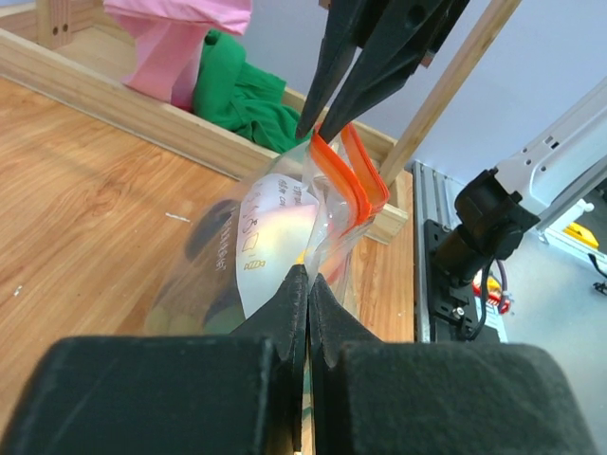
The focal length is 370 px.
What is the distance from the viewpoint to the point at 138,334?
0.296 meters

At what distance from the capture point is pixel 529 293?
0.591 metres

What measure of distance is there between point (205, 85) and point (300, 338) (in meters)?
0.471

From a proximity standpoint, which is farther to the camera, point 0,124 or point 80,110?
point 80,110

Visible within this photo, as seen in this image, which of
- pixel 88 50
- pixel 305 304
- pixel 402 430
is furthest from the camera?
pixel 88 50

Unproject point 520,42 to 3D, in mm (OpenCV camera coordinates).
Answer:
(362, -324, 628)

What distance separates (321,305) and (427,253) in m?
0.467

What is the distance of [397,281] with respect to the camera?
47.9cm

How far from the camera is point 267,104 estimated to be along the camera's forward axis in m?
0.587

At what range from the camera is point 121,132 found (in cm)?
46.1

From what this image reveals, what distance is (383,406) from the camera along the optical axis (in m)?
0.031

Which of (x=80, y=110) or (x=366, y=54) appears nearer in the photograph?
(x=366, y=54)

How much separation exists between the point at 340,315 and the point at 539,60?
745mm

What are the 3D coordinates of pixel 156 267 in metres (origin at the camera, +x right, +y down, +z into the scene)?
(-0.144, 0.035, 0.347)

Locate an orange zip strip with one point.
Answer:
(346, 180)

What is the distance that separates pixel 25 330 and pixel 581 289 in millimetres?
808

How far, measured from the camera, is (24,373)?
0.248m

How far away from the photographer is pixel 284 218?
0.183 m
